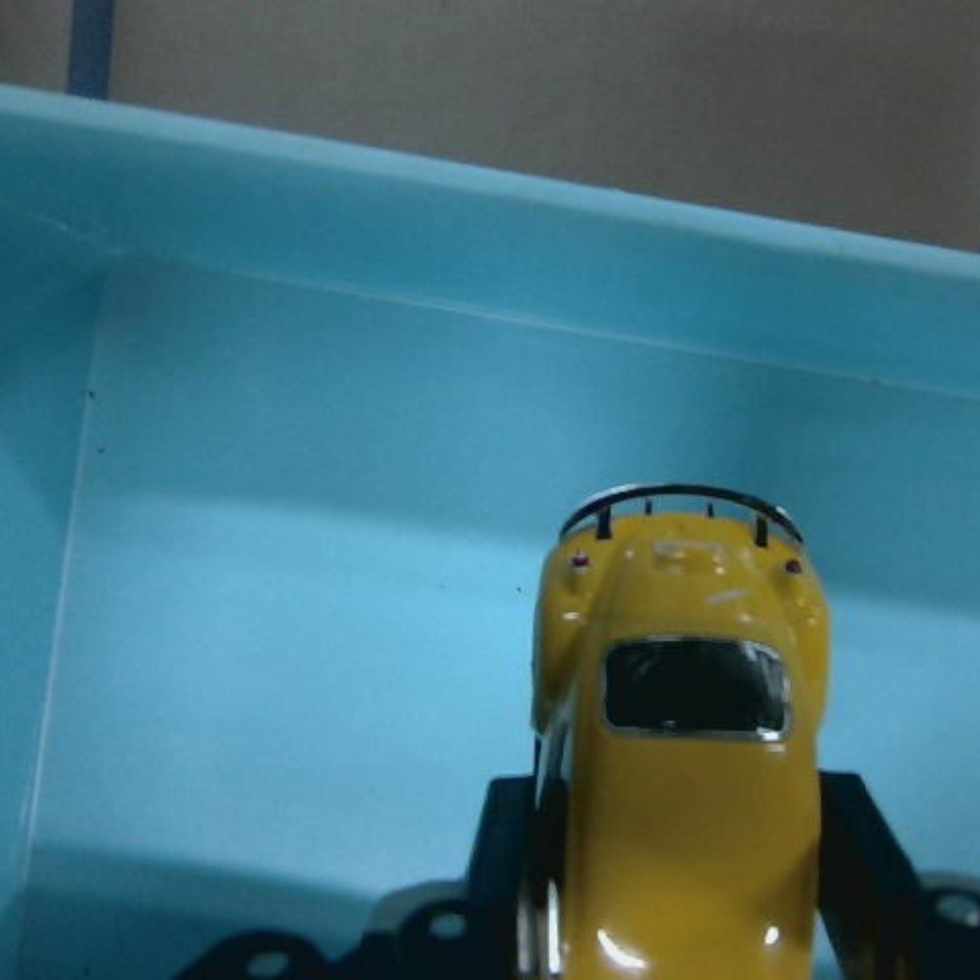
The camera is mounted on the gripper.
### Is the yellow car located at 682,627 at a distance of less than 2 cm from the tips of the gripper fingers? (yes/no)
No.

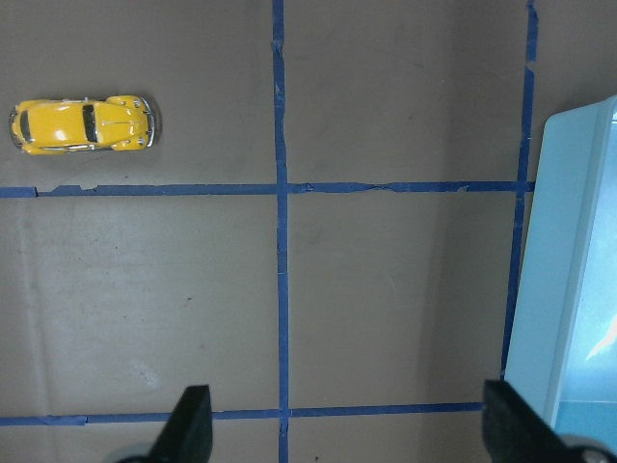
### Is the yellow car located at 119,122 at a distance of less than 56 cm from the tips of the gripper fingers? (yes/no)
Yes.

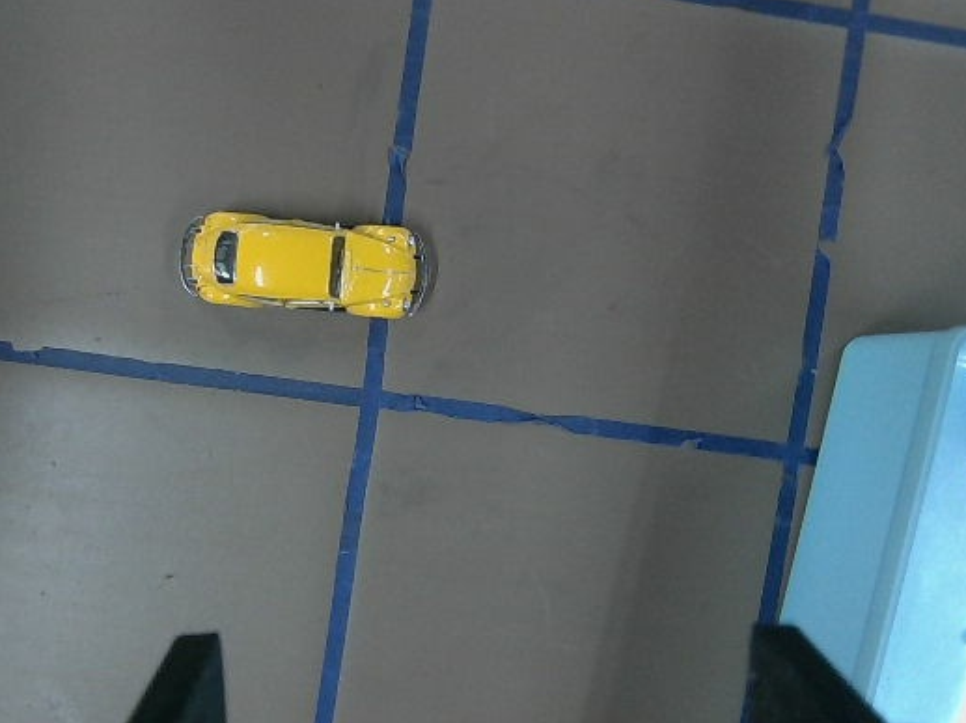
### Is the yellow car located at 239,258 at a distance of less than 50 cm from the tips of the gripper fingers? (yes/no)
Yes.

